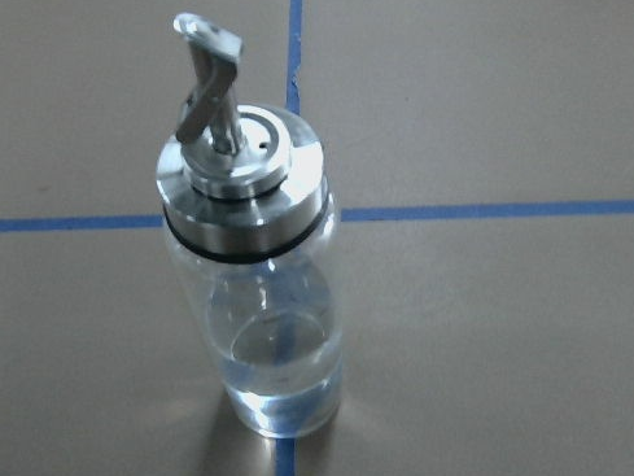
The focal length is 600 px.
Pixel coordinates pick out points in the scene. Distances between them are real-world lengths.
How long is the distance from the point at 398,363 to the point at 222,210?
0.180 metres

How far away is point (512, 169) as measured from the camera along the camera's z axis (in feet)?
1.290

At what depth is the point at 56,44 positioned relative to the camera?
0.481m

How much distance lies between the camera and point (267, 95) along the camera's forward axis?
440 mm

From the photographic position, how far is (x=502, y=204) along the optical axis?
37.8cm

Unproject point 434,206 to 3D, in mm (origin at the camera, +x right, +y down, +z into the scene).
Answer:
(73, -19, 378)

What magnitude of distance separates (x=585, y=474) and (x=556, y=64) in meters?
0.292

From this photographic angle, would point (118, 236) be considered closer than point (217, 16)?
Yes

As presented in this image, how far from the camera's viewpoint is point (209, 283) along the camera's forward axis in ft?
0.618

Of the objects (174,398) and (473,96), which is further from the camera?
(473,96)

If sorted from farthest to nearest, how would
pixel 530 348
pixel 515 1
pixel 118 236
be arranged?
pixel 515 1 > pixel 118 236 > pixel 530 348

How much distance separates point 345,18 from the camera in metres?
0.488

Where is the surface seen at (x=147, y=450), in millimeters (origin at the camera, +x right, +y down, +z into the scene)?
(-85, 107, 292)

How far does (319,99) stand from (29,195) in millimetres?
211

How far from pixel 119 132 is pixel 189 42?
0.985 feet

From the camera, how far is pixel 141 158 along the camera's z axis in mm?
407

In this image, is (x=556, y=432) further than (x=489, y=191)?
No

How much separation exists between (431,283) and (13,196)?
0.276 m

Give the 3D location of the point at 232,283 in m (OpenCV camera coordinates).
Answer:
(-0.026, 0.014, 0.185)

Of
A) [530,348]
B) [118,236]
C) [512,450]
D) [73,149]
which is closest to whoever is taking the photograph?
[512,450]

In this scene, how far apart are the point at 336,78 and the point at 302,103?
1.37 inches

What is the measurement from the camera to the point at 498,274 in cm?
34.9

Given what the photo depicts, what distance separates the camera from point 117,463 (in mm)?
289
